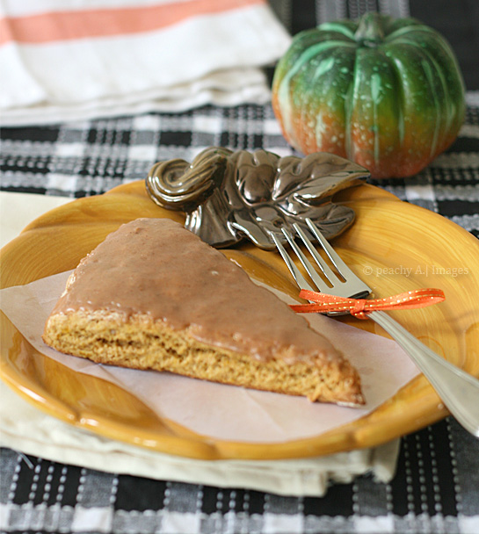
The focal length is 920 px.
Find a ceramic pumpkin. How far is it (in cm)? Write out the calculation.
Pixel: (371, 94)
Edge pixels: (272, 82), (464, 104)
Size in the image = √((464 - 272)² + (104 - 82)²) = 193 px
Actual size ≈ 9.4 cm
Distance from the camera = focal length × actual size / size in the image = 920 × 9.4 / 193 = 44.8 cm
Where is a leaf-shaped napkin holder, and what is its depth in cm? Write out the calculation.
Pixel: (255, 192)
Edge pixels: (148, 192), (360, 182)
Size in the image = √((360 - 148)² + (192 - 182)²) = 212 px
Actual size ≈ 9.4 cm
Distance from the camera = focal length × actual size / size in the image = 920 × 9.4 / 212 = 40.8 cm
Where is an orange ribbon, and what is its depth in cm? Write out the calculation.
Pixel: (367, 303)
Edge pixels: (290, 306), (445, 298)
Size in the image = √((445 - 290)² + (306 - 298)²) = 155 px
Actual size ≈ 6.0 cm
Distance from the camera = focal length × actual size / size in the image = 920 × 6.0 / 155 = 35.6 cm
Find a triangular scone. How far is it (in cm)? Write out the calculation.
Pixel: (191, 319)
Edge pixels: (72, 277), (357, 374)
Size in the image = √((357 - 72)² + (374 - 277)²) = 301 px
Actual size ≈ 11.2 cm
Distance from the camera = focal length × actual size / size in the image = 920 × 11.2 / 301 = 34.2 cm
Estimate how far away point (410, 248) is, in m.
0.394
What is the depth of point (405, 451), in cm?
33.7
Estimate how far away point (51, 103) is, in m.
0.540
